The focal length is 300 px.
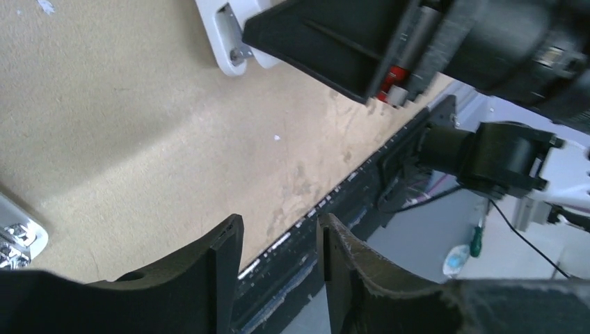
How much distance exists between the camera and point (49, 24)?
0.470 ft

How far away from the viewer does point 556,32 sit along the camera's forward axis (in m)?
0.128

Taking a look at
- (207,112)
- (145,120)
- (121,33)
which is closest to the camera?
(121,33)

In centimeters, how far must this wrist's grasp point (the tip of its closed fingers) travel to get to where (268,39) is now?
9.8

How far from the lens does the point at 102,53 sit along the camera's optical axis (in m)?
0.160

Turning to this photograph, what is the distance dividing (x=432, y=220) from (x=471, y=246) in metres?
0.340

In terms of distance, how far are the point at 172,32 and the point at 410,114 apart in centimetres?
32.6

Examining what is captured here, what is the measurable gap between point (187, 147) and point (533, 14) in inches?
7.99

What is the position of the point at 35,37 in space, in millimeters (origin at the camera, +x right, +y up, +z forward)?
(-126, 63, 141)

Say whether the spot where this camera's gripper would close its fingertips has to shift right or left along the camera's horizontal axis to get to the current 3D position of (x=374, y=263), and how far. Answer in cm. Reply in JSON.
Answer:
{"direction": "right", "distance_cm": 2.9}

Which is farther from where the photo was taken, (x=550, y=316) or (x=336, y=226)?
(x=336, y=226)

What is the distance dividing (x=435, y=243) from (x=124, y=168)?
23.93 inches

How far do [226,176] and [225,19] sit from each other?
11.5cm

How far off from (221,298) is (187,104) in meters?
0.142

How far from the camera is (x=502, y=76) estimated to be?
14.2 cm

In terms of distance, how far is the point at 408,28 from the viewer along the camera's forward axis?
0.135m

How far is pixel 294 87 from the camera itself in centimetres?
25.8

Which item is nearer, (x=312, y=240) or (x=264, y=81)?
(x=264, y=81)

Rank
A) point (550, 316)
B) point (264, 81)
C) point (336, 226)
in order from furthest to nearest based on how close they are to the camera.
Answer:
point (264, 81)
point (336, 226)
point (550, 316)

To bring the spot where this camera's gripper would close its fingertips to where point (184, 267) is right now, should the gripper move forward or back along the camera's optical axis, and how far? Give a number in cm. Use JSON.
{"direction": "back", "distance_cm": 6.9}

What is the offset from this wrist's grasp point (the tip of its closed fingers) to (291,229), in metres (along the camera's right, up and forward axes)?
(-0.001, -0.037, 0.161)

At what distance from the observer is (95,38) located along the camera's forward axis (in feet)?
0.513

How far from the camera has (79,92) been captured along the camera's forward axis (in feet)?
0.520

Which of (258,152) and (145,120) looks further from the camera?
(258,152)

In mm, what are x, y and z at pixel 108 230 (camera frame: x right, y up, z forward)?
(-122, -39, 189)

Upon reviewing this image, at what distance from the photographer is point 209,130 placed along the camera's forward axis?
0.216 meters

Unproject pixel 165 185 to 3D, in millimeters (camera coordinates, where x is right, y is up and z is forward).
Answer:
(-93, -11, 206)
